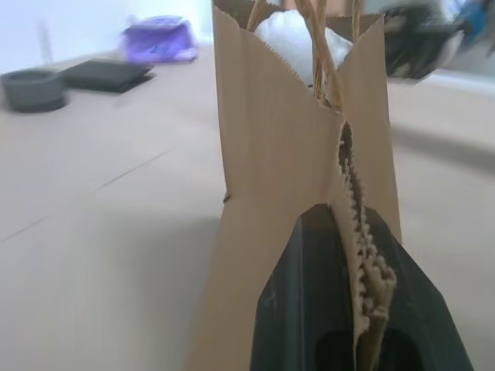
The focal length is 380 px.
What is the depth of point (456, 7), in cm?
31.5
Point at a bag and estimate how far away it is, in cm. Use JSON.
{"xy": [160, 39], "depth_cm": 64.4}
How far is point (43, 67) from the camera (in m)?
0.585
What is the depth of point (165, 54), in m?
0.638
